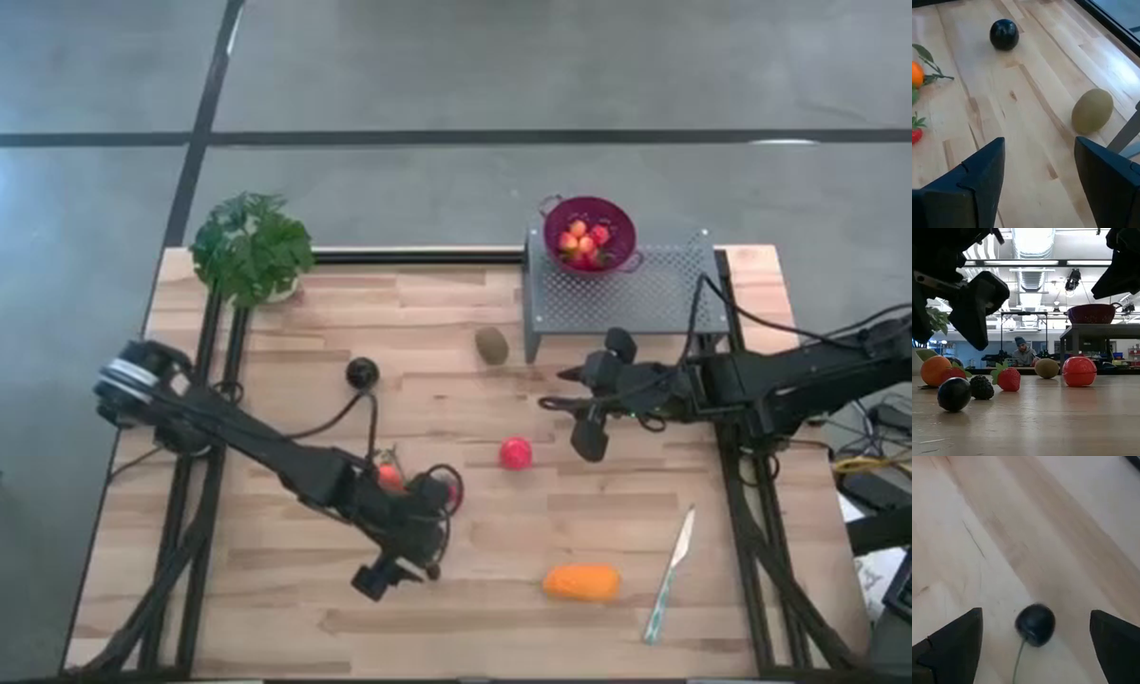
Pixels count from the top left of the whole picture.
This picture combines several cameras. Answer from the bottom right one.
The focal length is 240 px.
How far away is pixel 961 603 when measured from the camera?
0.156 m

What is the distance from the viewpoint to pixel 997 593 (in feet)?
0.527

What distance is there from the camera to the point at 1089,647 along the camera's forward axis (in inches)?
6.04

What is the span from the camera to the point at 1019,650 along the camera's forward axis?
0.149m

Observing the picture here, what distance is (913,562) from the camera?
0.163 meters

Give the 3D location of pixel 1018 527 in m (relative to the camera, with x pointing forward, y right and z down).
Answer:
(0.179, -0.006, -0.031)

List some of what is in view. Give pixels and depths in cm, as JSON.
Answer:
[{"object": "thin stem", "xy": [1018, 659], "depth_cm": 14.7}]

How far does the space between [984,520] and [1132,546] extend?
11.4cm

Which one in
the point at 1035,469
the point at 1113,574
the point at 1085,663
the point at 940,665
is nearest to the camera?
the point at 940,665

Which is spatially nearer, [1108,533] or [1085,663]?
[1085,663]

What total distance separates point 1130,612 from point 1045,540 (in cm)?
7.8

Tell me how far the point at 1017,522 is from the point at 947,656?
133mm

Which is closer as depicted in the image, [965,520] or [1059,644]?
[1059,644]

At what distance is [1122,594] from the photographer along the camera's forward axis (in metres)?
0.168

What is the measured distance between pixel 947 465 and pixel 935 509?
0.042 m

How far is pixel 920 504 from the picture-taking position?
0.179 meters

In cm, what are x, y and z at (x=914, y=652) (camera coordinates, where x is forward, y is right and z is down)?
(6.4, -3.1, 2.3)

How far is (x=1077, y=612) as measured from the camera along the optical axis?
0.161 metres
